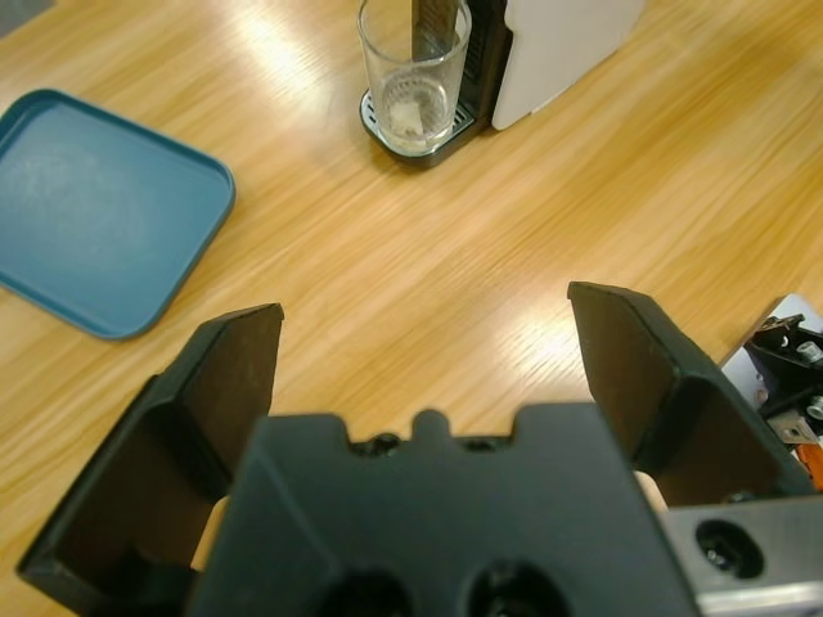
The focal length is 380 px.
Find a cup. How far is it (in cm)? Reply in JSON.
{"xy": [416, 39], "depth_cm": 29.2}
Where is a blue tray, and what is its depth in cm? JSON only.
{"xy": [112, 208], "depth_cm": 31.9}
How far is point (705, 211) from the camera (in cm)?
34.0
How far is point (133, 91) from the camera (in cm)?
34.7
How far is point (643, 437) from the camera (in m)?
0.083
